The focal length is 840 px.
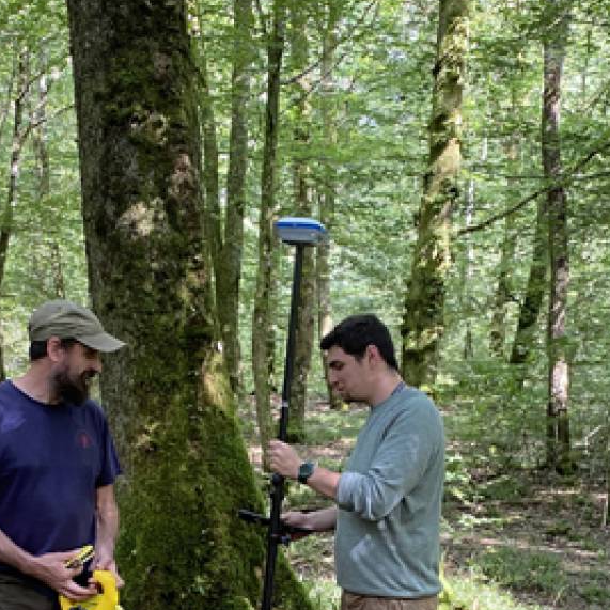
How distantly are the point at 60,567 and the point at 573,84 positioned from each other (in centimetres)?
2663

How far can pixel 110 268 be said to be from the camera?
465 centimetres

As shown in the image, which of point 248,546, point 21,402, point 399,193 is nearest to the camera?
point 21,402

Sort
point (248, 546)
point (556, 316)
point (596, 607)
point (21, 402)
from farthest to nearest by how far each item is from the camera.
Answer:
point (556, 316) → point (596, 607) → point (248, 546) → point (21, 402)

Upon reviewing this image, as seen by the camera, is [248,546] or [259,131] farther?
[259,131]

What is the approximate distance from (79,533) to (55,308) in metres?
0.85

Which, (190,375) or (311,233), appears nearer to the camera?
(311,233)

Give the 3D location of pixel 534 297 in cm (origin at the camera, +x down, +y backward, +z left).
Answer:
(-8, -1574, -410)

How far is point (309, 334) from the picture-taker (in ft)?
62.0

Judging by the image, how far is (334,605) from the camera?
19.6 ft

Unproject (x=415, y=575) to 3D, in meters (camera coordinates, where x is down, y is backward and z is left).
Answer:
(1.03, -3.17, -0.42)

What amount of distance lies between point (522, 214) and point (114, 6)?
36.0 feet

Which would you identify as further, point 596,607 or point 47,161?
point 47,161

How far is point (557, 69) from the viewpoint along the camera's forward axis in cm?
1387

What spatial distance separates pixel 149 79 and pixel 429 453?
2.71 meters

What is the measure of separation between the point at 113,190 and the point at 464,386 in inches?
250

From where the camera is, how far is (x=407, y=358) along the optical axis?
19.4ft

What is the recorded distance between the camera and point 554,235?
12528 mm

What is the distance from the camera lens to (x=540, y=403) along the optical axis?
44.8 ft

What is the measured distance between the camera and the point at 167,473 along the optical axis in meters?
4.54

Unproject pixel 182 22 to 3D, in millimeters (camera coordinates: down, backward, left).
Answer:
(-1555, -4906, 697)

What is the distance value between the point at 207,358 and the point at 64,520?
1825 mm

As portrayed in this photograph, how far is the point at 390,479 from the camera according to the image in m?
3.08
